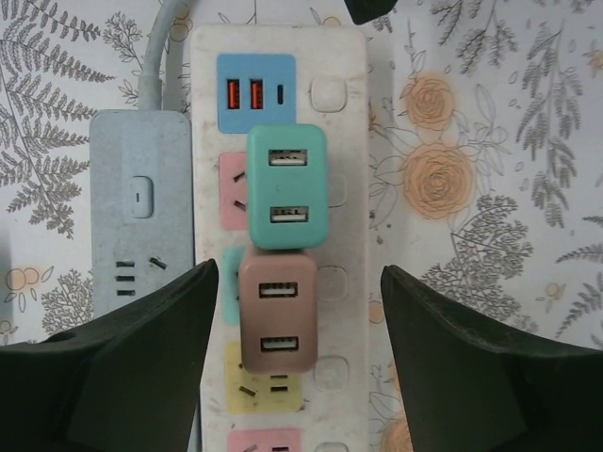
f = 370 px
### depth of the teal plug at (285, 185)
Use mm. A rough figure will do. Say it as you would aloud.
one hundred seventeen millimetres

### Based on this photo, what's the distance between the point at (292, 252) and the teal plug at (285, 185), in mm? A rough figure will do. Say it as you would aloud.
twenty-two millimetres

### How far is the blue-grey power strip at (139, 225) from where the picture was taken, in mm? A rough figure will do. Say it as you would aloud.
one hundred sixty-two millimetres

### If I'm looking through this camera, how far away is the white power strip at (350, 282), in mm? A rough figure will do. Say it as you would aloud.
one hundred sixty-eight millimetres

